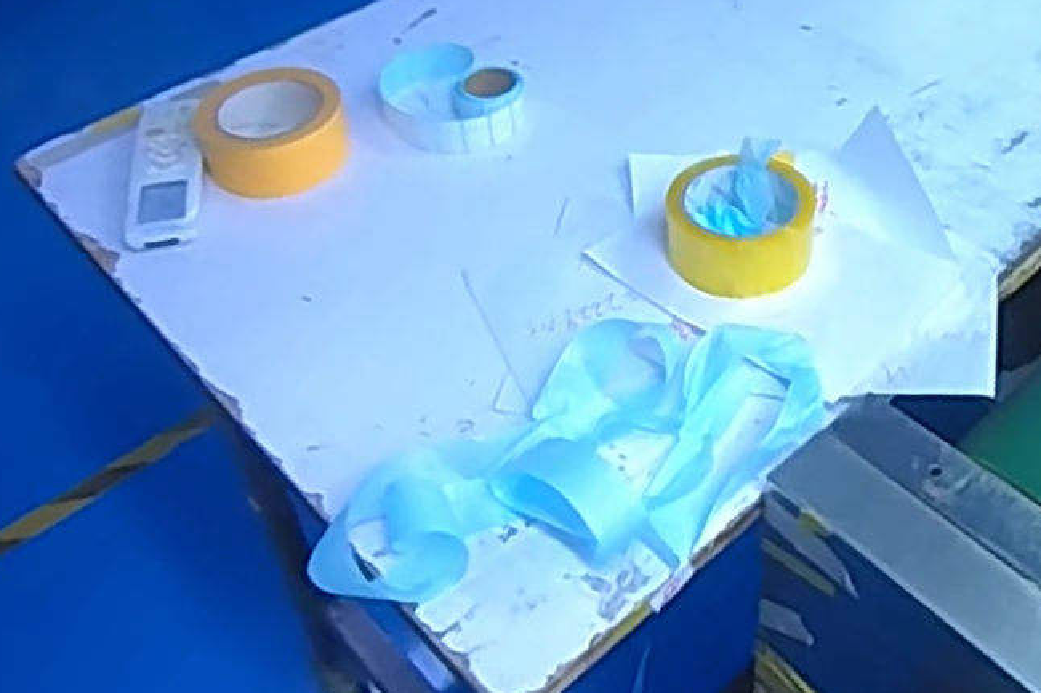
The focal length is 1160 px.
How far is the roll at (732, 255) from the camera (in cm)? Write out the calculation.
Edge pixels: (665, 224), (815, 224)
True size ≈ 10.1 cm
Size in pixels = 815 - 665 = 150 px
Distance from the camera = focal length × true size / size in pixels = 1160 × 10.1 / 150 = 78.1 cm
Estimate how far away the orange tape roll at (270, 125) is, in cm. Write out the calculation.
Edge pixels: (192, 133), (348, 133)
True size ≈ 12.0 cm
Size in pixels = 348 - 192 = 156 px
Distance from the camera = focal length × true size / size in pixels = 1160 × 12.0 / 156 = 89.2 cm
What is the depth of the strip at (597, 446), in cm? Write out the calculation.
Edge pixels: (393, 601), (798, 336)
True size ≈ 27.0 cm
Size in pixels = √((798 - 393)² + (601 - 336)²) = 484 px
Distance from the camera = focal length × true size / size in pixels = 1160 × 27.0 / 484 = 64.7 cm
